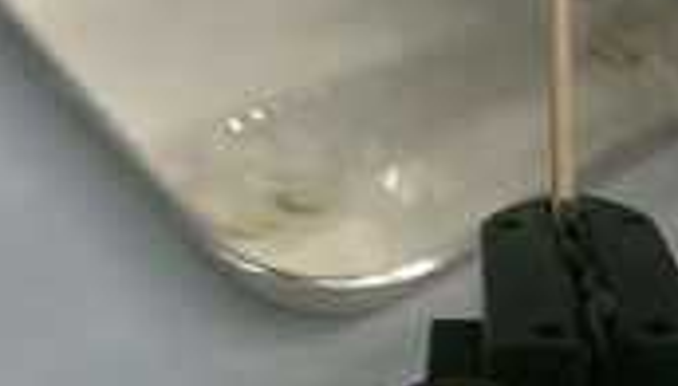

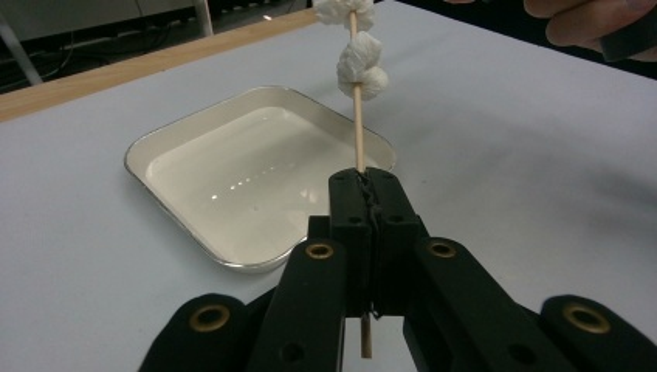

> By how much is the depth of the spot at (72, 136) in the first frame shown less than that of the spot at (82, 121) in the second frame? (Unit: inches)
3.6 inches
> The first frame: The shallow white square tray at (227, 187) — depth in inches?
7.2 inches
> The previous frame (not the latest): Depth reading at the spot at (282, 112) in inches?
7.9 inches
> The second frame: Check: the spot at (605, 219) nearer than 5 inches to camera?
nope
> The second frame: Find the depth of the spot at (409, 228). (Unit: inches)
3.0 inches
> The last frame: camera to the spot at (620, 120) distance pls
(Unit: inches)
13.0 inches
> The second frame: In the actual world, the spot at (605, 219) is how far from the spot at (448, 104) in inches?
6.4 inches
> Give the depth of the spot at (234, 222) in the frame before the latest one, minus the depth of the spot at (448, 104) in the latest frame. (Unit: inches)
-6.1 inches
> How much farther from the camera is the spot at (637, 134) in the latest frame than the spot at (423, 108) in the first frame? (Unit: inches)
4.3 inches
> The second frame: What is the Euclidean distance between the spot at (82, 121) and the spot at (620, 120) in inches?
19.8 inches
